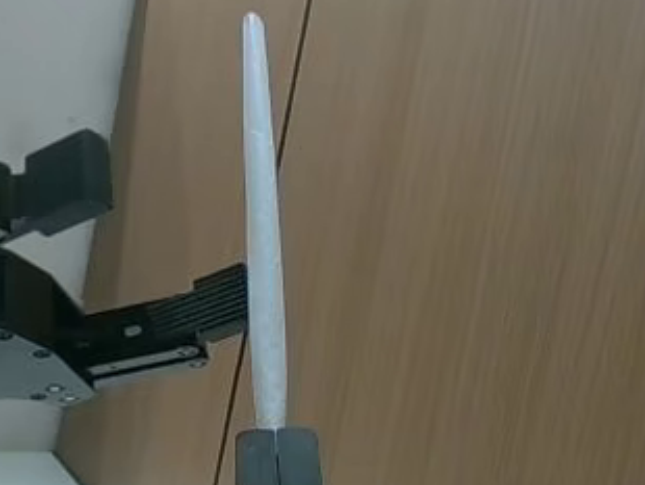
- the matt paper-like straw near (x=265, y=246) or point (x=231, y=230) nearer to camera
- the matt paper-like straw near (x=265, y=246)
- Guess how far point (x=610, y=461) is from the lens.
- 36.9 cm
- Estimate depth: point (x=173, y=213).
- 72.8 cm
- At what distance from the camera does point (x=554, y=207) appear?
- 41.2 cm
- Range to point (x=539, y=431)?
- 40.0 cm
- Tell me the distance from the camera to point (x=396, y=294).
- 49.2 cm
- Find the distance between point (x=454, y=173) and the camera.
- 46.6 cm
